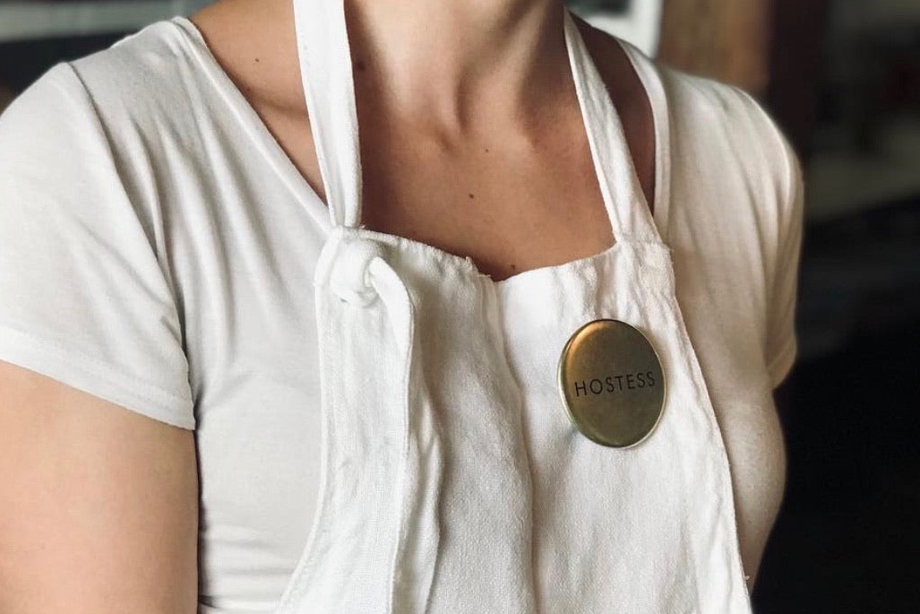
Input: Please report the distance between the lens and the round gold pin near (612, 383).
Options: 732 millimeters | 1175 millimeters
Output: 1175 millimeters
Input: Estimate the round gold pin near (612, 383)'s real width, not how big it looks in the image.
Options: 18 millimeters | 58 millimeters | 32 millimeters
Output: 58 millimeters
